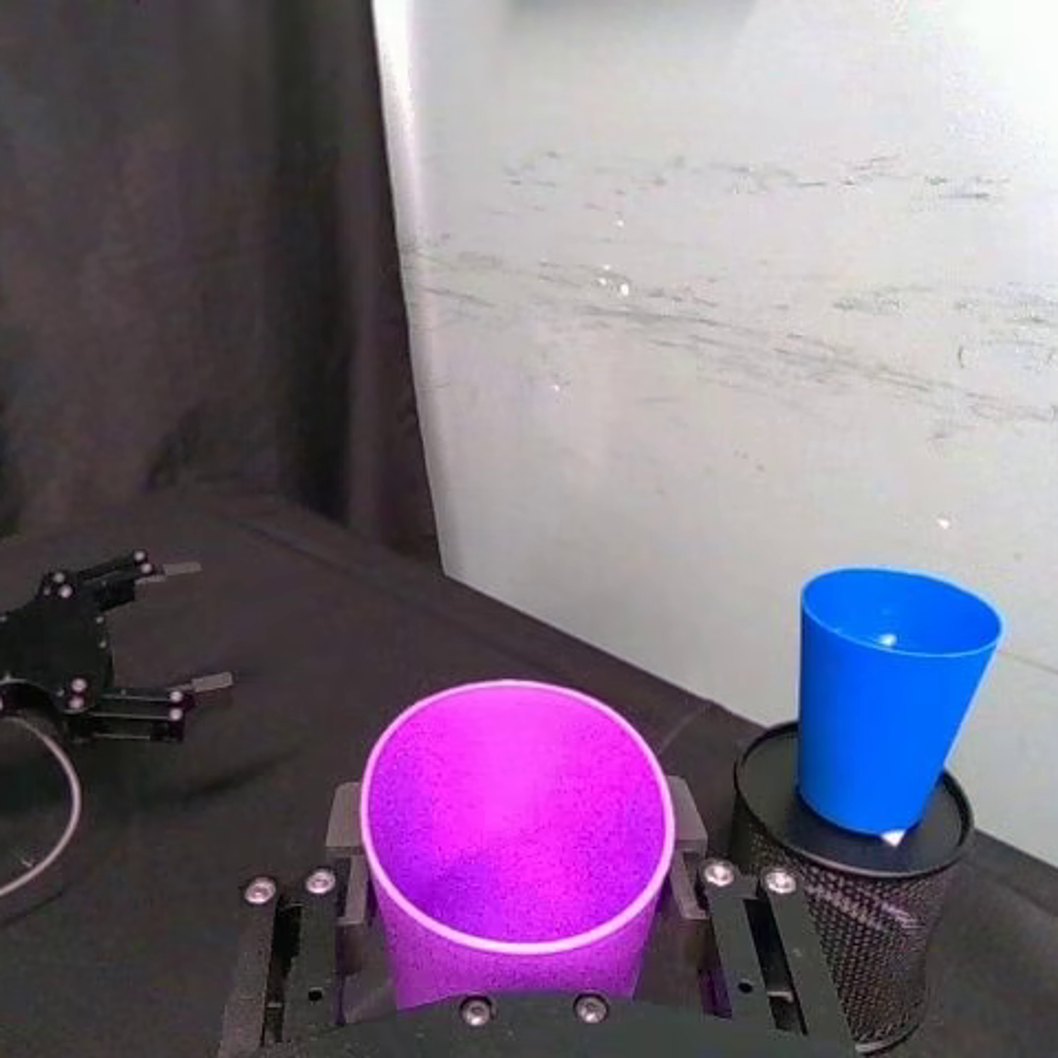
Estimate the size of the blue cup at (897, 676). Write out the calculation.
True size ≈ 9.5 cm
Edge pixels: (890, 833), (903, 571)
Size in pixels = √((903 - 890)² + (833 - 571)²) = 262 px
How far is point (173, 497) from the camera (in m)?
0.870
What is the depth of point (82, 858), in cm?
43.6
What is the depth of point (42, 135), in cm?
74.1
